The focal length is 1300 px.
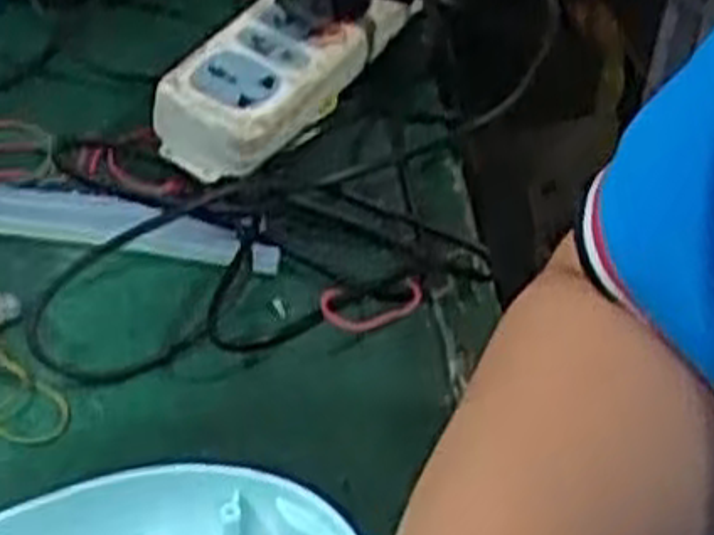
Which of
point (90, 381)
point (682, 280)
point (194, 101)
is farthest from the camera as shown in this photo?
point (194, 101)

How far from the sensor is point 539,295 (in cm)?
36.7

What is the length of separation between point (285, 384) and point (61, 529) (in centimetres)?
13.9

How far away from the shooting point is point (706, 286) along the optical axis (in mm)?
324

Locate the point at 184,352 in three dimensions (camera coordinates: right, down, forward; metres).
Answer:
(-0.066, 0.032, 0.493)

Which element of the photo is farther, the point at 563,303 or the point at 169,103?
the point at 169,103

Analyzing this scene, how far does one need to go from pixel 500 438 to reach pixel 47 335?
0.223 metres

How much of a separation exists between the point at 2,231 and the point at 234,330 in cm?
10.7

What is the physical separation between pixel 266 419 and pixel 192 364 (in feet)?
0.115

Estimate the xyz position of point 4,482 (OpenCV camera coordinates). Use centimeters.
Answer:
(-12.3, 7.5, 44.7)

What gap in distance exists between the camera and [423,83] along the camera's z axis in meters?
0.591

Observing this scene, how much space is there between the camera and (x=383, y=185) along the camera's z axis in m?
0.549

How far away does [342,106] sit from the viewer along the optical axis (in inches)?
23.17

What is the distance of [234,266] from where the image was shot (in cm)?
51.4

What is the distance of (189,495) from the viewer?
37.6cm

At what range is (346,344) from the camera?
50.2 cm

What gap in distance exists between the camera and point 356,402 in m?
0.493

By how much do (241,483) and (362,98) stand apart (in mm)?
265

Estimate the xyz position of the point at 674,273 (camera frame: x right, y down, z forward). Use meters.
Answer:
(0.080, 0.001, 0.333)

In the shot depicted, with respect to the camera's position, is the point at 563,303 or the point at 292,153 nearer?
the point at 563,303

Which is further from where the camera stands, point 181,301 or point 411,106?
point 411,106

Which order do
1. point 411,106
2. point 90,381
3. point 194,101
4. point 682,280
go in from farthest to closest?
1. point 411,106
2. point 194,101
3. point 90,381
4. point 682,280

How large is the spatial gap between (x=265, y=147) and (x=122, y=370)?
12.1cm
